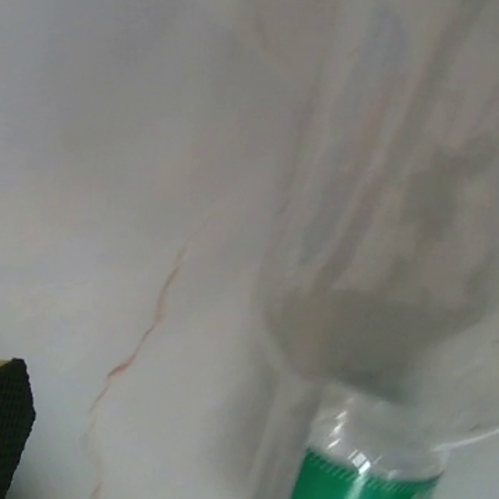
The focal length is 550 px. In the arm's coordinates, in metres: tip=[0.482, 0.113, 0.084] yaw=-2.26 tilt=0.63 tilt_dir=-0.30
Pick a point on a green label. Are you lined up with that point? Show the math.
Green label: pixel (336, 498)
Going straight down, the gripper lands at: (320, 374)
Error right in the image ≈ 0.003 m
Error up in the image ≈ -0.024 m
Image right, in the arm's axes = (cos(yaw), sin(yaw)) = (cos(-2.26), sin(-2.26)) = (-0.636, -0.772)
Image up, in the arm's axes = (-sin(yaw), cos(yaw)) = (0.772, -0.636)
Move = error right × image right + error up × image up = 0.003 × (-0.636, -0.772) + (-0.024) × (0.772, -0.636) = (-0.020, 0.013) m
Goal = tip + move = (0.482, 0.113) + (-0.020, 0.013) = (0.462, 0.126) m
Length of the move = √((-0.020)² + 0.013²) = 0.024 m
Lined up (within 0.02 m)? 0.024 ≥ 0.02, so no
